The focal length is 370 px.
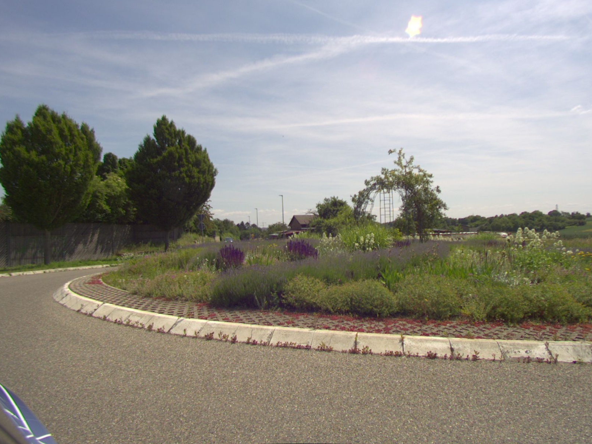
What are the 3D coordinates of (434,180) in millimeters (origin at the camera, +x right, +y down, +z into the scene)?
(5543, -1596, 14564)

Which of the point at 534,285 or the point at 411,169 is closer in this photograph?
the point at 534,285

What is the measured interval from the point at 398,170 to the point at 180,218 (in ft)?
64.8

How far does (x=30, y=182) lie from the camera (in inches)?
797

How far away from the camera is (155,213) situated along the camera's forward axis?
2901cm

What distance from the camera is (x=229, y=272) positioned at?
25.7 feet

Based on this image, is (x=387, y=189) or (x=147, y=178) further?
(x=147, y=178)

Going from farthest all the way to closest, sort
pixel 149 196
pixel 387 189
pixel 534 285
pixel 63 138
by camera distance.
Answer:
pixel 149 196 → pixel 63 138 → pixel 387 189 → pixel 534 285

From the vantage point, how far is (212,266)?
8474mm

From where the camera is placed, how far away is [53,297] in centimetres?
802

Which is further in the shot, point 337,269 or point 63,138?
point 63,138

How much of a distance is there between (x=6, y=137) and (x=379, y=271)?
2301 cm

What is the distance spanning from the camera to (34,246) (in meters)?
26.1

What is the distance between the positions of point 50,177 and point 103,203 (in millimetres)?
10841

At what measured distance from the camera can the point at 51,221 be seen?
2184 centimetres

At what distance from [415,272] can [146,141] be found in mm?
27330

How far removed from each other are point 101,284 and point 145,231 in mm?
30623

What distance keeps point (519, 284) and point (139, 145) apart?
29.4 m

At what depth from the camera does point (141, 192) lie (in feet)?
91.9

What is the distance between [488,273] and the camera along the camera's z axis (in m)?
5.92

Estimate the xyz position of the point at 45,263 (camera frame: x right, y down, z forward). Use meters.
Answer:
(-14.58, 2.36, 21.99)

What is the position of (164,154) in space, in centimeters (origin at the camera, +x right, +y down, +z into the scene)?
(-1004, -502, 2863)

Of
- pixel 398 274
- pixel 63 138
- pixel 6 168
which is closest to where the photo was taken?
pixel 398 274
